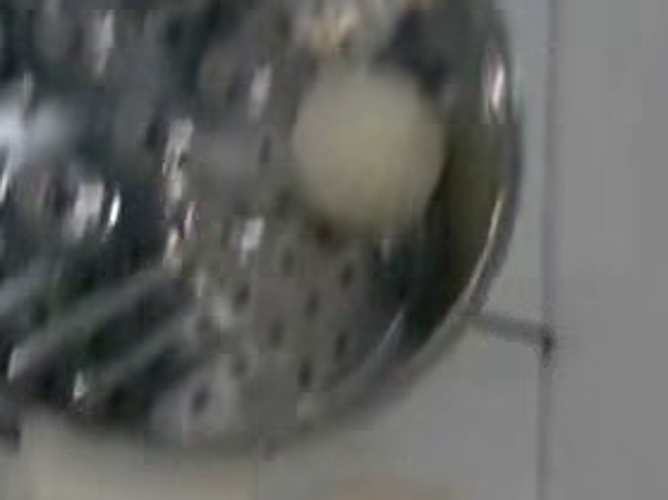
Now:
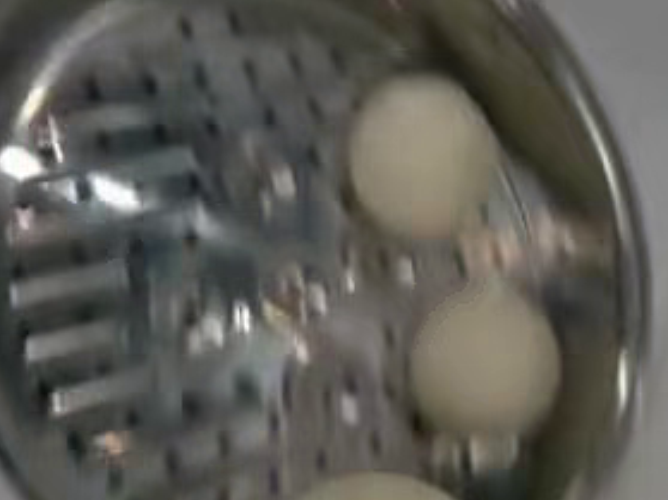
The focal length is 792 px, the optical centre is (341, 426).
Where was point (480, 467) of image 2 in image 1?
[391, 249]
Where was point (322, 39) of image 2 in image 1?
out of view
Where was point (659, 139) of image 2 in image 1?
out of view
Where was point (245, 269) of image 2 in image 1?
[97, 140]
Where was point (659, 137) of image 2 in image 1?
out of view
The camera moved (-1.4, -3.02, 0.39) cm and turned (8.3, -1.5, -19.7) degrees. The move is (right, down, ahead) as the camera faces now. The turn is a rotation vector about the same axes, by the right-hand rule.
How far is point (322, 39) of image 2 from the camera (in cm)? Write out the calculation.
Same point in image 1: out of view, so can't triangulate
Depth ≈ 38.5 cm
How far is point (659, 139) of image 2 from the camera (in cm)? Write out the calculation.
Same point in image 1: out of view, so can't triangulate
Depth ≈ 68.5 cm
